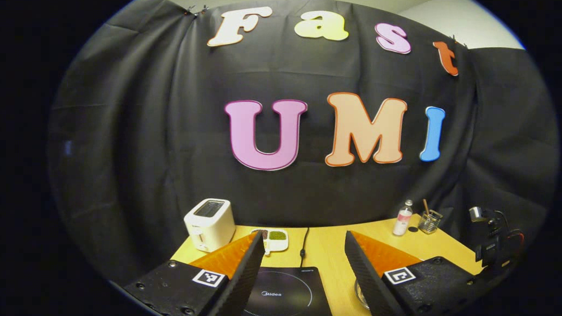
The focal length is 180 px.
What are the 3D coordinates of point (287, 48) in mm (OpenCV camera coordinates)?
(11, -487, 552)

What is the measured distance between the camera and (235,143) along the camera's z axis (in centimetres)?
64.4

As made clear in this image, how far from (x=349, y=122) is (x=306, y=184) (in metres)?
0.307

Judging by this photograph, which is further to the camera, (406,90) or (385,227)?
(385,227)

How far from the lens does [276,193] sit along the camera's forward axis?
67.1 cm

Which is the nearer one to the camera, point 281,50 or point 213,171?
point 281,50

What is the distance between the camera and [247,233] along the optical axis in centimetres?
64.5

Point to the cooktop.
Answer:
(285, 297)

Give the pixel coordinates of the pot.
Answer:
(358, 290)

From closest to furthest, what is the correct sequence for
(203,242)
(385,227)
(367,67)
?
(203,242)
(367,67)
(385,227)

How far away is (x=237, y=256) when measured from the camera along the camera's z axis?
9.8 cm

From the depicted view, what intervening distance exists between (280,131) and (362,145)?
313 millimetres

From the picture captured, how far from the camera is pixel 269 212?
691 millimetres

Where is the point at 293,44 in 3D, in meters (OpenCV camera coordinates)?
(0.031, -0.509, 0.547)

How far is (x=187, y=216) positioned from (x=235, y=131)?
391 mm

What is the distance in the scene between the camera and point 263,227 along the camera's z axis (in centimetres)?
69.8

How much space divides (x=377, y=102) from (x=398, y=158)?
0.910ft

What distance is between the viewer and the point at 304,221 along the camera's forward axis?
0.688m

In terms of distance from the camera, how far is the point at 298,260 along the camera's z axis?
1.573ft
